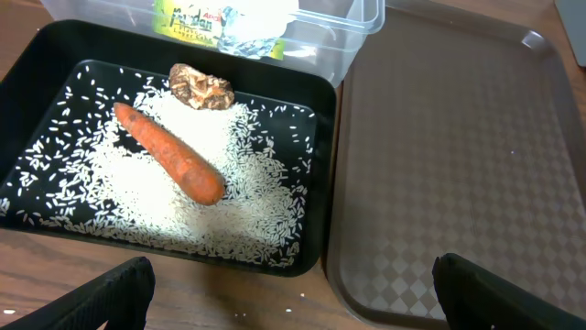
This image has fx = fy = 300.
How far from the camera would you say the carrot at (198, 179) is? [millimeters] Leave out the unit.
235
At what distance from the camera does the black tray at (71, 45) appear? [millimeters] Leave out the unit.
280
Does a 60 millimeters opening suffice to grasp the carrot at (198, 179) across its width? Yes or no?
yes
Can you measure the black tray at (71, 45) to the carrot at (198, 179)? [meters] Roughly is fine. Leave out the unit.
0.19
